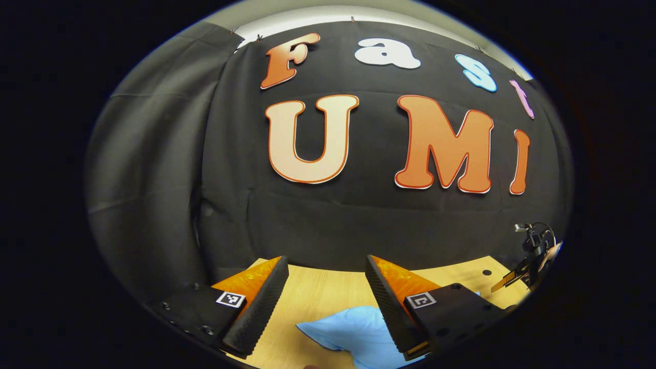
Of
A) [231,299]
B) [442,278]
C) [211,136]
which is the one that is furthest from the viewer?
[211,136]

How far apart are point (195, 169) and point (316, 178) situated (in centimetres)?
45.7

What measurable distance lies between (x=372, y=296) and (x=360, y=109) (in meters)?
0.681

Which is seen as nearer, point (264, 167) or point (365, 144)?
point (365, 144)

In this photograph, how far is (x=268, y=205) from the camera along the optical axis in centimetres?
58.2

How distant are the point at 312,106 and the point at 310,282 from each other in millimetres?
700

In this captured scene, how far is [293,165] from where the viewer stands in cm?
53.1

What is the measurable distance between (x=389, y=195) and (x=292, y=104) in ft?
1.584

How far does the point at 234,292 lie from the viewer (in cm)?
7.3

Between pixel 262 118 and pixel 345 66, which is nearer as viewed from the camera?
pixel 345 66

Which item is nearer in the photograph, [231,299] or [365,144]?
[231,299]

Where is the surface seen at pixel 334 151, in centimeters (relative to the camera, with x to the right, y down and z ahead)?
(1.8, -12.8, 49.2)

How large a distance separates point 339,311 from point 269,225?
0.431 m

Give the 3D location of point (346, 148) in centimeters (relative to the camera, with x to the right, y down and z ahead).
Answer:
(5.4, -13.8, 48.1)

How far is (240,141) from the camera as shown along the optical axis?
22.11 inches

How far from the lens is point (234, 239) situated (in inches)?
22.65

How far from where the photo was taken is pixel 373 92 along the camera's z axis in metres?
0.426

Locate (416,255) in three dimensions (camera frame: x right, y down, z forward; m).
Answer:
(0.328, 0.284, 0.497)

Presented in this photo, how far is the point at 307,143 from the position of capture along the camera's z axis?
0.514m

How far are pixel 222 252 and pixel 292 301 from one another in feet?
1.241

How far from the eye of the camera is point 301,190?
1.779 feet

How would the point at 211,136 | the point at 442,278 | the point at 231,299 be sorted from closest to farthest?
1. the point at 231,299
2. the point at 442,278
3. the point at 211,136

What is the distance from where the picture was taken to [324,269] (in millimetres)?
581
